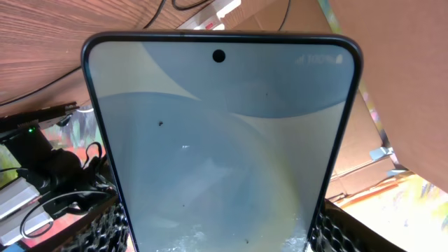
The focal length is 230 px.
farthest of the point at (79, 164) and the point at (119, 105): the point at (79, 164)
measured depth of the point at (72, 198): 46.3 centimeters
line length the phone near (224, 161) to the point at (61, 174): 51.0 centimeters
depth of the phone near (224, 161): 7.5 centimeters
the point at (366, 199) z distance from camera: 97.8 centimeters
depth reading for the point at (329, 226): 7.9 centimeters
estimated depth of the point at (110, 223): 7.5 centimeters
